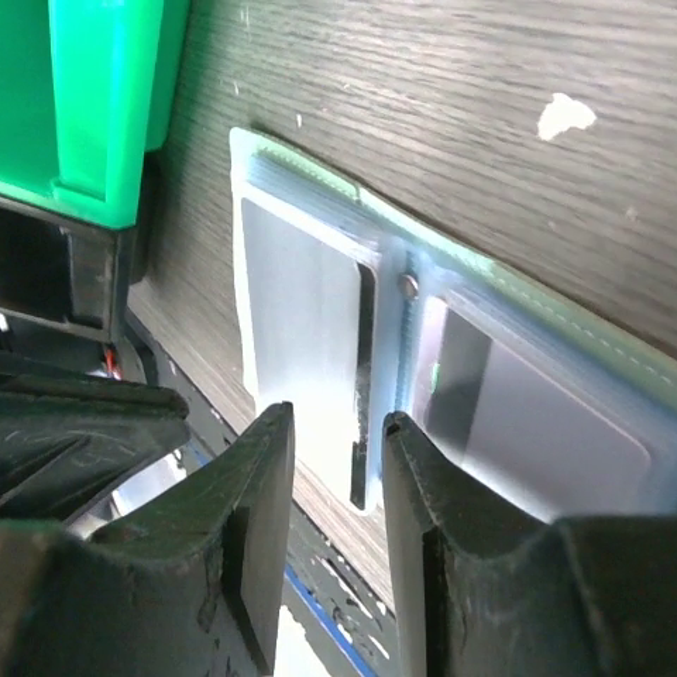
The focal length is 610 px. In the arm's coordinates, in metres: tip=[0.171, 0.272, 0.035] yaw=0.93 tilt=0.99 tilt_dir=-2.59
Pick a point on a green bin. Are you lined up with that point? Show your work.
Green bin: pixel (37, 78)
Going straight down, the gripper lands at: (396, 392)
Gap right in the picture ~ -0.177 m
Gap up in the picture ~ 0.058 m
Picture right, in the arm's axes = (cos(yaw), sin(yaw)) = (cos(0.93), sin(0.93)) = (0.598, 0.802)
Picture up, in the arm's axes = (-sin(yaw), cos(yaw)) = (-0.802, 0.598)
Move = gap right * picture right + gap up * picture up = -0.177 * (0.598, 0.802) + 0.058 * (-0.802, 0.598) = (-0.152, -0.107) m
New position = tip + move = (0.171, 0.272) + (-0.152, -0.107) = (0.019, 0.165) m
Length of the move = sqrt((-0.152)**2 + (-0.107)**2) = 0.186 m
Lined up (within 0.02 m)? 0.186 >= 0.02, so no
